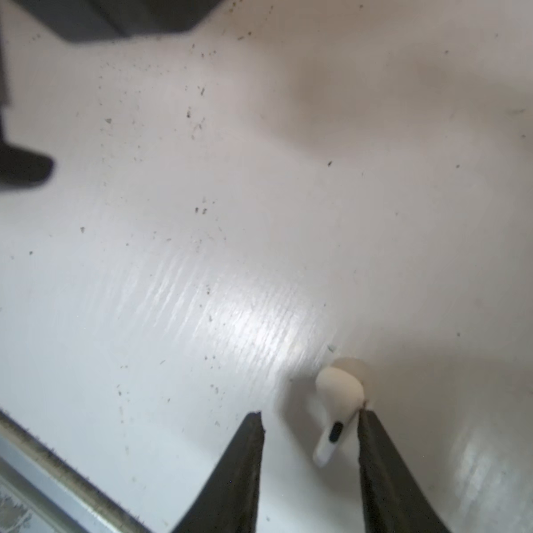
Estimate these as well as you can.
To align with the gripper, the metal rail at 11,433 must be shifted in the image frame to the right.
Looking at the loose white earbud at 339,396, you'd find the gripper off to the left in this shot.
